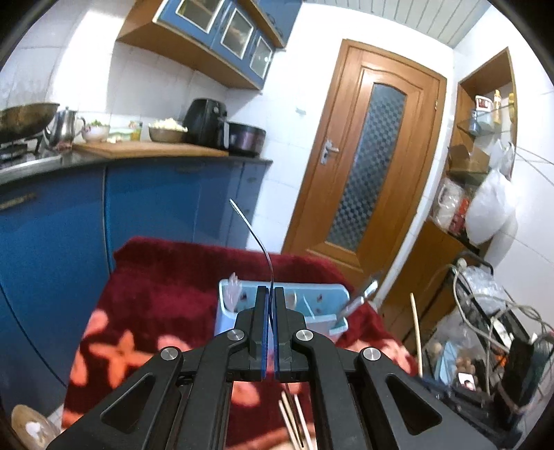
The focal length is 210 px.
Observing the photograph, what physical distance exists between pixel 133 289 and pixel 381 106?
166.1 centimetres

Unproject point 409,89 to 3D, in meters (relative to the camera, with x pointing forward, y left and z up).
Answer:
(1.020, -0.986, 1.065)

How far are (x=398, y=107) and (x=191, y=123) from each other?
1.370 metres

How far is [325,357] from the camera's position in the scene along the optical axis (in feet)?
0.215

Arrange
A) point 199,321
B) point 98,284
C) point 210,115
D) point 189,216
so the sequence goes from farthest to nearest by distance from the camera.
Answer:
point 210,115 > point 189,216 > point 98,284 > point 199,321

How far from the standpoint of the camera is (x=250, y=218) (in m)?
1.638

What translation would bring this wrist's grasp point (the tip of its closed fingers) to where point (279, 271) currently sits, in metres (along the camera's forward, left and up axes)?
(0.388, -0.017, -0.050)

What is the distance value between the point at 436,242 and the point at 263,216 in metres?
1.252

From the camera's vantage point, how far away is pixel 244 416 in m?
0.187

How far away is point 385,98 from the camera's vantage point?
3.681 feet

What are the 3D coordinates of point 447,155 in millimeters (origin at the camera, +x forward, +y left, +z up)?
(998, -1179, 552)

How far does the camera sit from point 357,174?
1.371 meters

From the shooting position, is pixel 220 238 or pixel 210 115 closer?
pixel 210 115

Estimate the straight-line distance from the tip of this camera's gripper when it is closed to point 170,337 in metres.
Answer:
0.243

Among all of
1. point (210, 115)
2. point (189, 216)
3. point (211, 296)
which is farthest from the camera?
point (210, 115)

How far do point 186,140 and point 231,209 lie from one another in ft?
1.608

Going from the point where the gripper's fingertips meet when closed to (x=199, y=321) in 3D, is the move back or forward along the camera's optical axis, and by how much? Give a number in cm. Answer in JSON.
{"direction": "forward", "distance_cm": 18.3}

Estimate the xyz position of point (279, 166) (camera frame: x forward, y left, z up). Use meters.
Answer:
(1.519, -0.053, 0.522)

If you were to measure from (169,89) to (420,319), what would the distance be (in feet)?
5.353

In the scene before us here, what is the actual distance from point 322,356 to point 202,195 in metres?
0.938

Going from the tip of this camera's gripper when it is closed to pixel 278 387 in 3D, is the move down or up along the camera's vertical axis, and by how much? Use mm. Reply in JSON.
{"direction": "down", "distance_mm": 168}

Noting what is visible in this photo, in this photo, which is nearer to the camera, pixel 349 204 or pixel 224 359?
pixel 224 359

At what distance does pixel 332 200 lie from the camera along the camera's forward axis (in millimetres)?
1478

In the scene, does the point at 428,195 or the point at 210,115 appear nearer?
the point at 210,115

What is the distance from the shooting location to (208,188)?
942mm

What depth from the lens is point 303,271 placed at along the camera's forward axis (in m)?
0.550

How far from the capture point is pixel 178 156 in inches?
26.31
